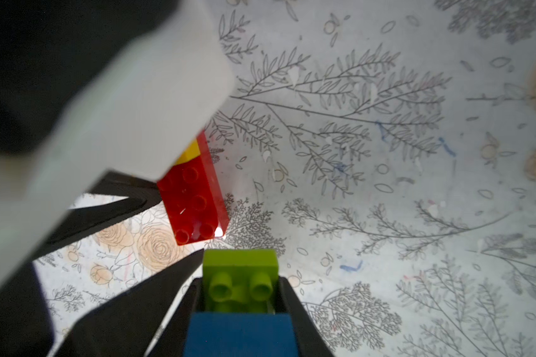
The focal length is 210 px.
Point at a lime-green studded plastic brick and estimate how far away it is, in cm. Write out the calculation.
Pixel: (239, 272)
Opposite edges: (203, 281), (277, 281)
Size in pixels = 277 - 203 = 74 px
True size ~ 3.1 cm
Depth = focal length * true size / size in pixels = 210 * 3.1 / 74 = 8.8 cm
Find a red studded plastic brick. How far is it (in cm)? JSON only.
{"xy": [189, 187], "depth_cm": 11.6}
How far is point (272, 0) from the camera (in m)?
0.118
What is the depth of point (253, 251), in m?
0.093
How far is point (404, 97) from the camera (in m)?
0.119
